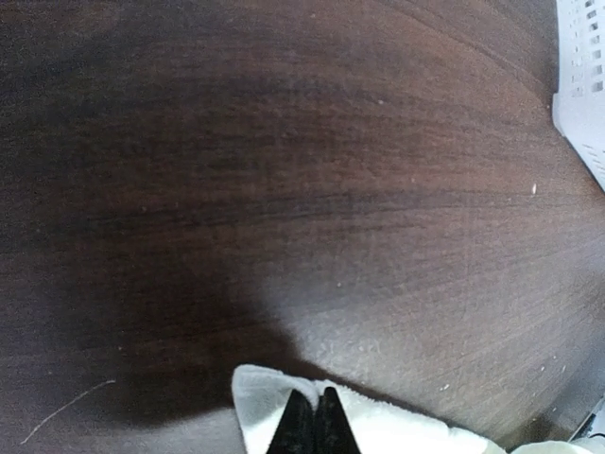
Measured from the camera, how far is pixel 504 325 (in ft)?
0.484

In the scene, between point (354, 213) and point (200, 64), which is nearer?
point (200, 64)

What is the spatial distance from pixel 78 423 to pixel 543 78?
10.50 inches

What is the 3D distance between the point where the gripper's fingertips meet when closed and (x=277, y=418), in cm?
1.5

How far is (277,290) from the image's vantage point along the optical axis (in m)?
0.093

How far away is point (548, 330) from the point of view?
17.9 centimetres

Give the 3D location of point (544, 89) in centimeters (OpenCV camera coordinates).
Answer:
(13.4, -8.4, 13.6)

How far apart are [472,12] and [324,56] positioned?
8.6cm

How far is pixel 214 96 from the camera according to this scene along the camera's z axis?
7.7 cm

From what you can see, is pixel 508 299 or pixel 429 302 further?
pixel 508 299

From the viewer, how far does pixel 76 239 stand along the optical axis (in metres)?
0.068

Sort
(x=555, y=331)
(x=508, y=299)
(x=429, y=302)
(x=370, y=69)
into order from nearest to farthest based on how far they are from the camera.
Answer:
1. (x=370, y=69)
2. (x=429, y=302)
3. (x=508, y=299)
4. (x=555, y=331)

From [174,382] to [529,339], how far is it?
203 millimetres

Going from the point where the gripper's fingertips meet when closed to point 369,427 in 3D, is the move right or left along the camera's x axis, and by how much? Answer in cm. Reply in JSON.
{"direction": "right", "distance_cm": 2.4}

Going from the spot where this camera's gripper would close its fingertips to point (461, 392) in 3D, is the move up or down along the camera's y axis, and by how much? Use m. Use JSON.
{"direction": "down", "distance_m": 0.031}

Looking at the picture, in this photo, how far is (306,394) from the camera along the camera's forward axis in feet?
0.285

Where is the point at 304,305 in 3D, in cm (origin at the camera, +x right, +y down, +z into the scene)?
(-0.2, 2.1, 9.7)

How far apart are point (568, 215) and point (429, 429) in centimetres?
16.2

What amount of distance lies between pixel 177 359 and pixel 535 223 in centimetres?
18.0

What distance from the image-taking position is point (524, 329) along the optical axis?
16.0 cm

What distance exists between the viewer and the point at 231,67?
77 millimetres

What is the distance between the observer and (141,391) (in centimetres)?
8.0

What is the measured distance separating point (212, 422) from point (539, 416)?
1.000 ft

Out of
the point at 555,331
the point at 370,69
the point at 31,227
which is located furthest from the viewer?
the point at 555,331

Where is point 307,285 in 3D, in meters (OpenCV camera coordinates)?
(-0.001, 0.015, 0.096)

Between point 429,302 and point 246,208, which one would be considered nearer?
point 246,208

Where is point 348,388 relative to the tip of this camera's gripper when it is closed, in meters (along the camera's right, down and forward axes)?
(0.013, 0.004, 0.017)
